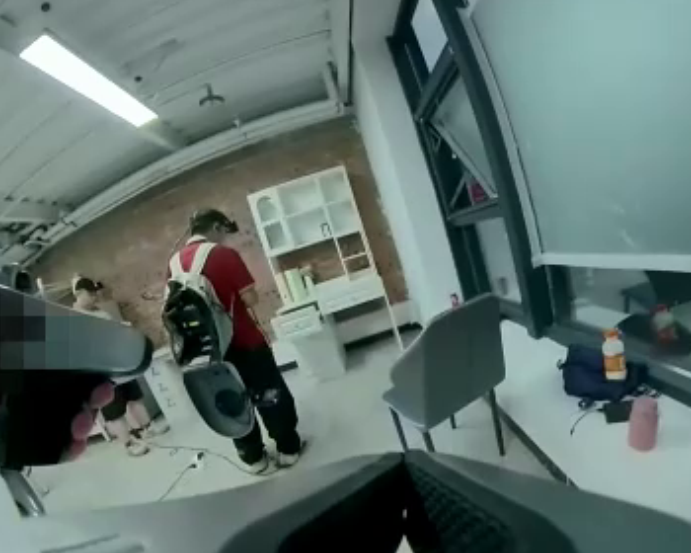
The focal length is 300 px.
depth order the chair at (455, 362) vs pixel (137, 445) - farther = Pixel (137, 445).
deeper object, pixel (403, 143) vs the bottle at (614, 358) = Pixel (403, 143).
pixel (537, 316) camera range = 1.25 meters.
